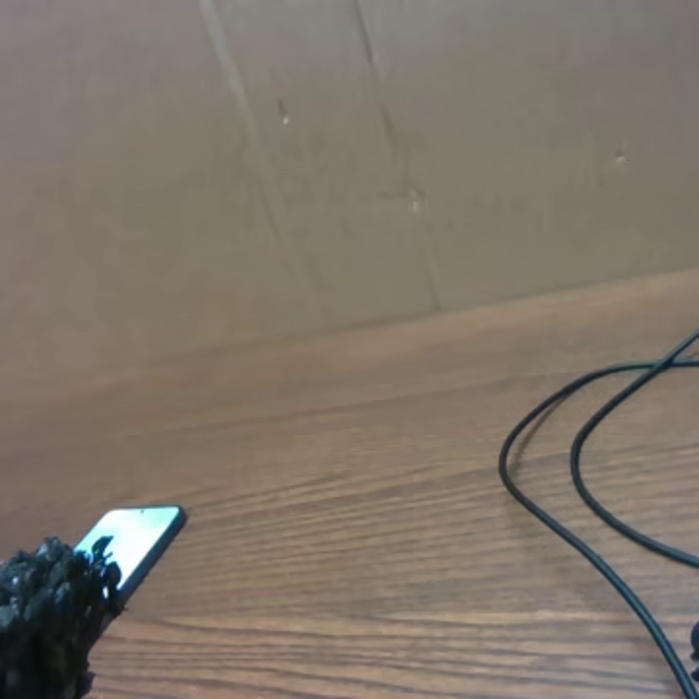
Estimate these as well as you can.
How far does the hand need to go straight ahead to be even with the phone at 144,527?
Approx. 27.9 cm.
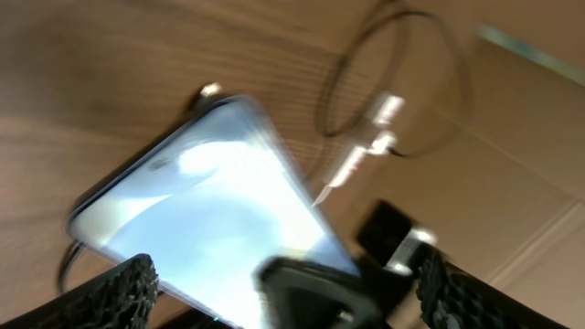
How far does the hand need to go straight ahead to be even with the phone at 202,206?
Approx. 2.9 cm.
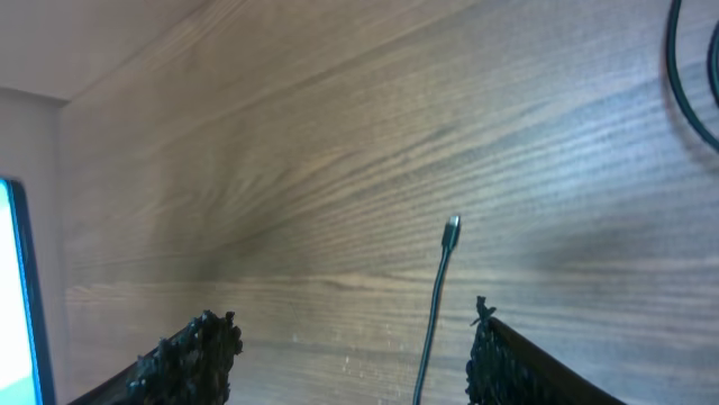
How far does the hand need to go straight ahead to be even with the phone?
Approx. 16.7 cm.
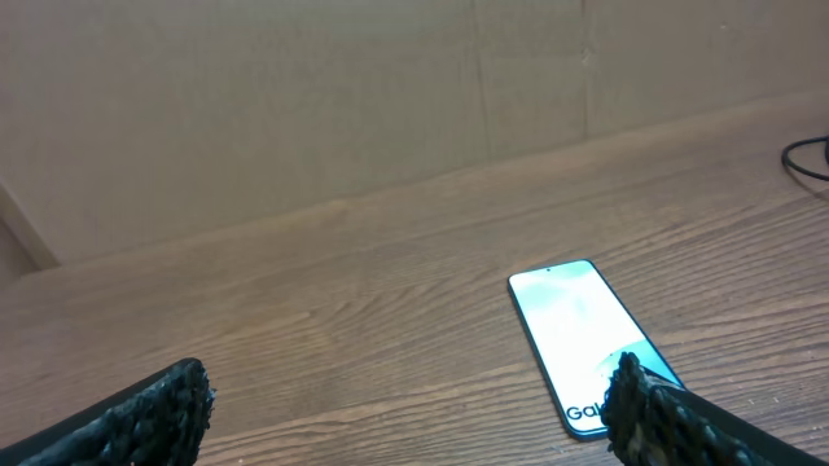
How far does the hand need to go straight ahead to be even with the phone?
Approx. 17.5 cm.
